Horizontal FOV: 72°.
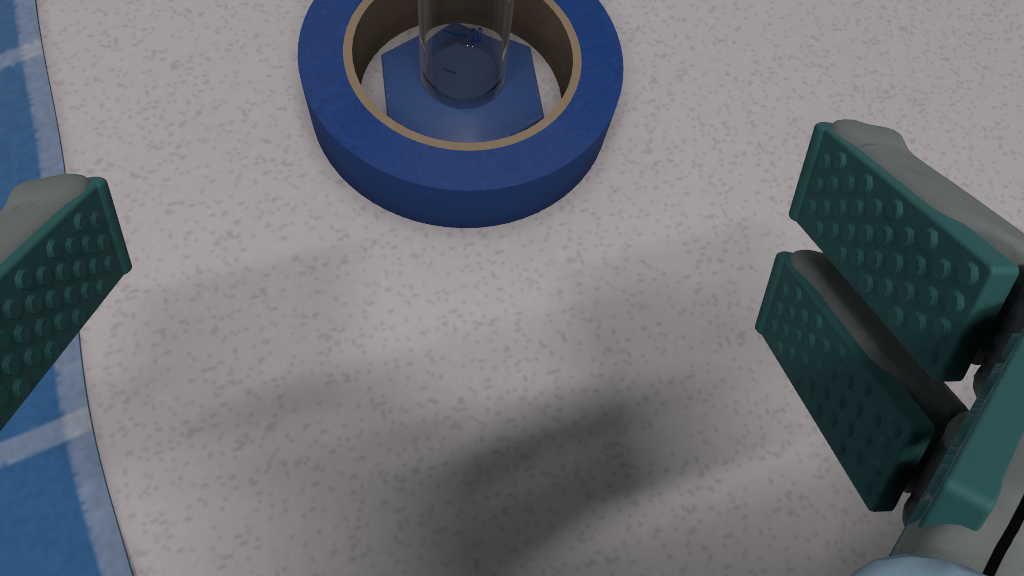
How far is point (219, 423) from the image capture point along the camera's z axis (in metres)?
0.211

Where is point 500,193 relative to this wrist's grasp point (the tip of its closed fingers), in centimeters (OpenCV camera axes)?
(0.5, -1.9, 9.7)

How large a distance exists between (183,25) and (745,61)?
0.724 feet

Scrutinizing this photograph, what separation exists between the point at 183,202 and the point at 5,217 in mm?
138

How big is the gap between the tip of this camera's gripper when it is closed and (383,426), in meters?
0.105

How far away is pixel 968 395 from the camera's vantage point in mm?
238

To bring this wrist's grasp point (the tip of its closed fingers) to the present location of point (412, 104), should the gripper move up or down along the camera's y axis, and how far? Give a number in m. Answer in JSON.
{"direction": "up", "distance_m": 0.054}

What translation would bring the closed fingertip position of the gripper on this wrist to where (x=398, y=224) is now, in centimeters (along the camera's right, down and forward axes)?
(-3.0, -1.1, 11.3)

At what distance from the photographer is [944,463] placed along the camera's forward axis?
0.200ft

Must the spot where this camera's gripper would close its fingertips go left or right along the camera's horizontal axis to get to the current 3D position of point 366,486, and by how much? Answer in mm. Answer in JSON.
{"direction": "left", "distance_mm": 34}

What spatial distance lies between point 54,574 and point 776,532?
0.205 metres

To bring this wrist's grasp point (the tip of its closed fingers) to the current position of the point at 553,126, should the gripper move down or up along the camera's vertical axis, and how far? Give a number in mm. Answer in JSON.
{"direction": "up", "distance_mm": 43}

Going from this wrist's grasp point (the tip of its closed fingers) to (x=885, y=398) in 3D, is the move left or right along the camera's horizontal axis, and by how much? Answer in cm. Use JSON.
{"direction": "right", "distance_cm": 6.4}

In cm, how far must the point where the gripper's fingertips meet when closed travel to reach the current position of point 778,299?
6.2

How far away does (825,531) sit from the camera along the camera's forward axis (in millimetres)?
215

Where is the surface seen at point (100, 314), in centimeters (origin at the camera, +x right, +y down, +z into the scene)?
(-12.9, 0.8, 22.0)

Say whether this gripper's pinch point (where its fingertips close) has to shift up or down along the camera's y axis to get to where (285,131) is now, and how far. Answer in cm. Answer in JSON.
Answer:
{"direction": "up", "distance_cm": 4.5}

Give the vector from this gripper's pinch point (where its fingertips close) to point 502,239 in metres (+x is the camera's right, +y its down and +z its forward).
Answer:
(0.006, -0.006, 0.115)

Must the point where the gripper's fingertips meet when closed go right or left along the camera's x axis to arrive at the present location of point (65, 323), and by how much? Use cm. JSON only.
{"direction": "left", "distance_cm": 5.9}

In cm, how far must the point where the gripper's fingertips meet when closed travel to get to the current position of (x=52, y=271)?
6.5
